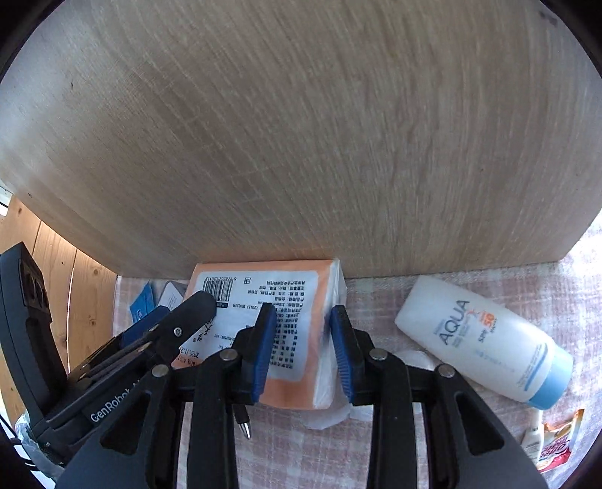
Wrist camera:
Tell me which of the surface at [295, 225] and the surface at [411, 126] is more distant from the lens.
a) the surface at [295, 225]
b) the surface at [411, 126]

a)

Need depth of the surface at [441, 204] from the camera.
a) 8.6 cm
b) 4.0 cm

a)

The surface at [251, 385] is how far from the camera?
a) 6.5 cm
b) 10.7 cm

a)

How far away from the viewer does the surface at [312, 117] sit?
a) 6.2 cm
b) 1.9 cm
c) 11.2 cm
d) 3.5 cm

a)

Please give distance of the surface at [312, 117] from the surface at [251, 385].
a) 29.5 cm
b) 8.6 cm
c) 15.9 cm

b)

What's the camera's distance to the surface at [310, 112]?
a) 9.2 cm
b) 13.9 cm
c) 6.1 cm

c)

